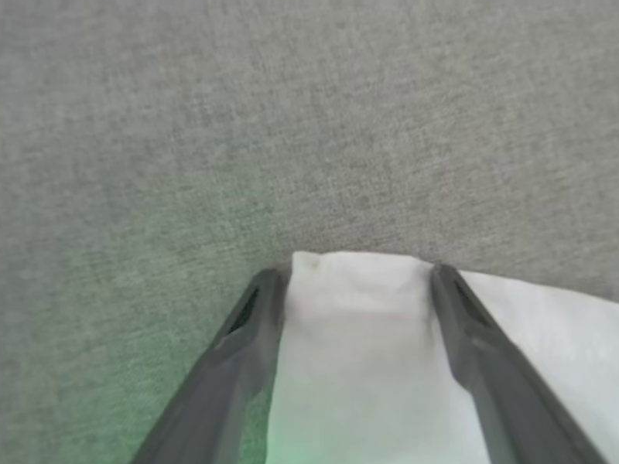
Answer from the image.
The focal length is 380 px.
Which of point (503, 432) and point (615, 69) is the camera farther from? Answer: point (615, 69)
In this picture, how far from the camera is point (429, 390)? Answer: 9.7 cm
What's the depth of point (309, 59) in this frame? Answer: 10.7 cm
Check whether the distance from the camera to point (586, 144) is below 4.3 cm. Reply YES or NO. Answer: NO
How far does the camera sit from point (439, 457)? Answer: 9.5 cm
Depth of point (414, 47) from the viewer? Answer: 10.5 cm
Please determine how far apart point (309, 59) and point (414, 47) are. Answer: 3.1 cm
